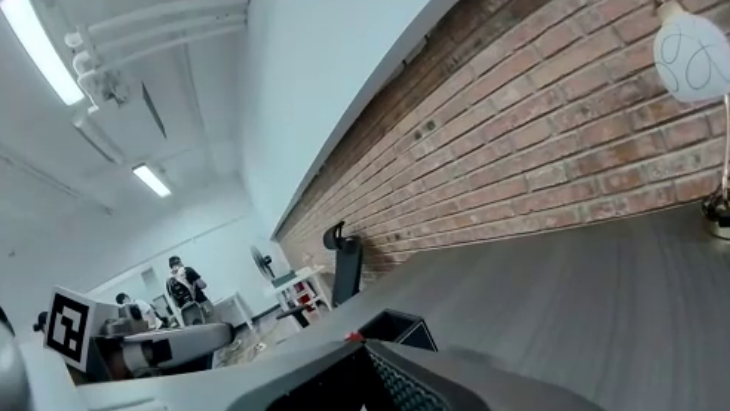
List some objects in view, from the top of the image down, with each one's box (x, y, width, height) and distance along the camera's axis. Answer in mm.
1. black office chair: [276, 221, 88, 107], 1309 mm
2. black box: [358, 310, 80, 42], 329 mm

